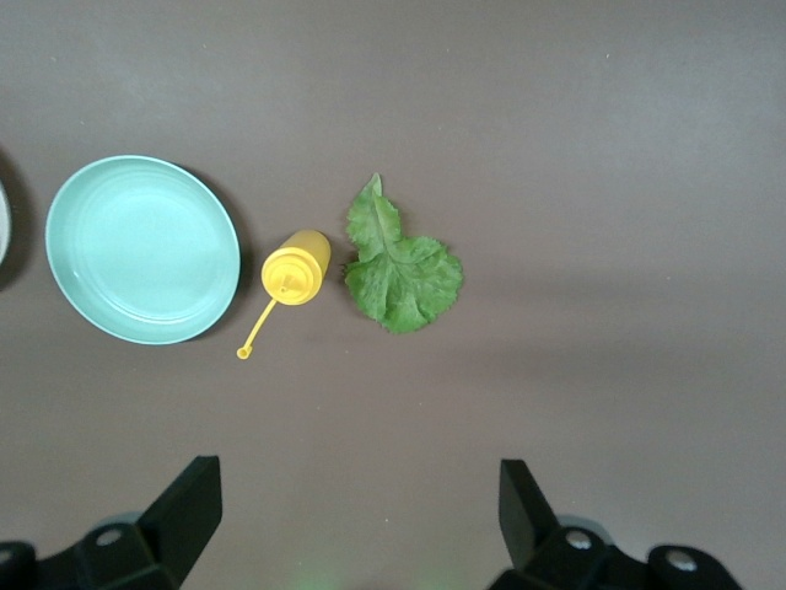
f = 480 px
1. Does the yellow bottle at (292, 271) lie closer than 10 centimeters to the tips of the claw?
No
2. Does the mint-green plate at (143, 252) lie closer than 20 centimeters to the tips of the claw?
No
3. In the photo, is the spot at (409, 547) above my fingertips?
No
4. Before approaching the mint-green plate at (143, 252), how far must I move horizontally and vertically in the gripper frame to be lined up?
25.8 centimeters left and 6.7 centimeters up
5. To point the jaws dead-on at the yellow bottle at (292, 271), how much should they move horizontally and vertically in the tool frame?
6.6 centimeters left and 5.6 centimeters up
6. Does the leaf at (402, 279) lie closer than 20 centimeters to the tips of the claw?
No
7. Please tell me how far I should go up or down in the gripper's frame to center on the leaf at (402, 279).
3.8 centimeters up
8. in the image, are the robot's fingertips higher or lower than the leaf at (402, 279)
Lower
